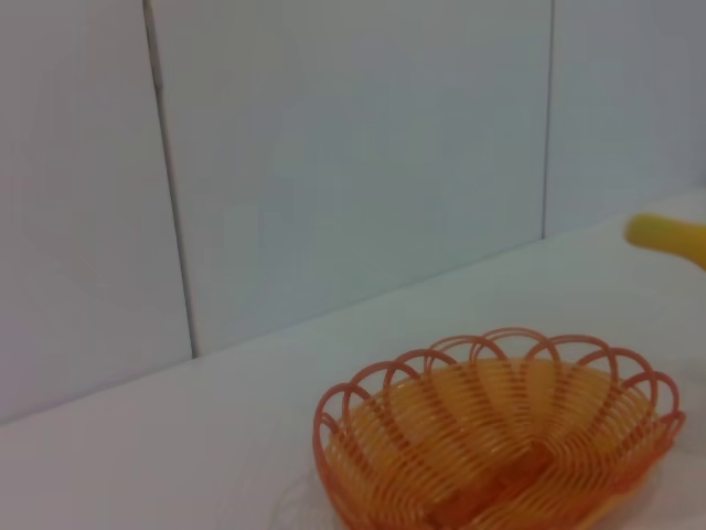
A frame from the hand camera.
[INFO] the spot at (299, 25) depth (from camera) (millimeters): 446
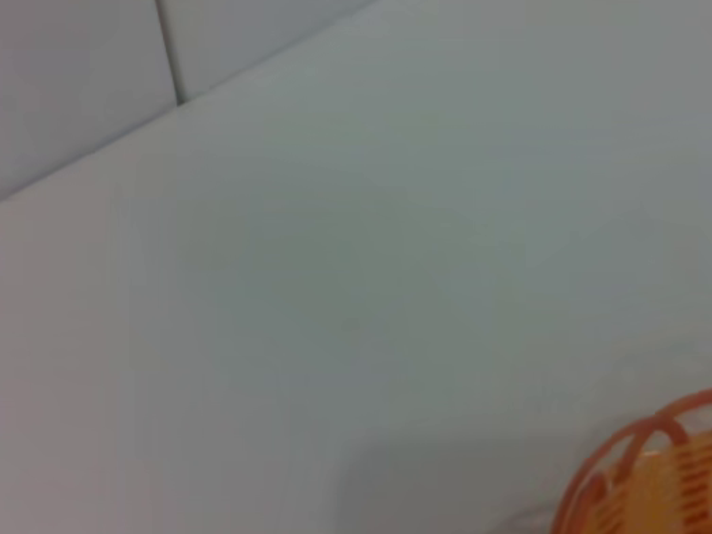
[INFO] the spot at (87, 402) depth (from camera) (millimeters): 286
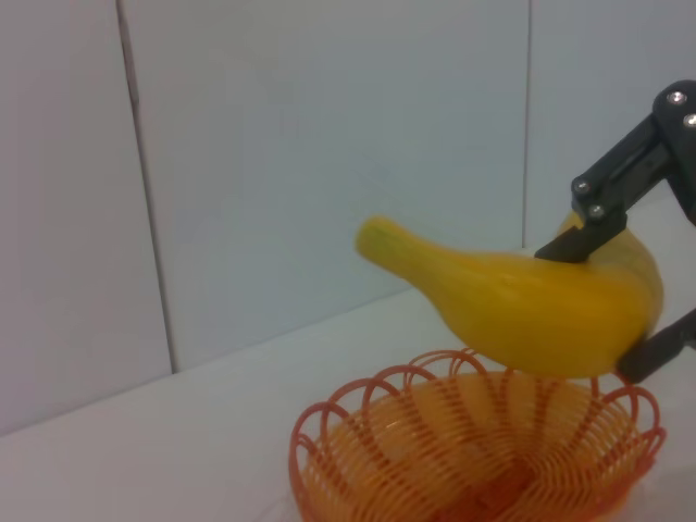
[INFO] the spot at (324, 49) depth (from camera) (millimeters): 466
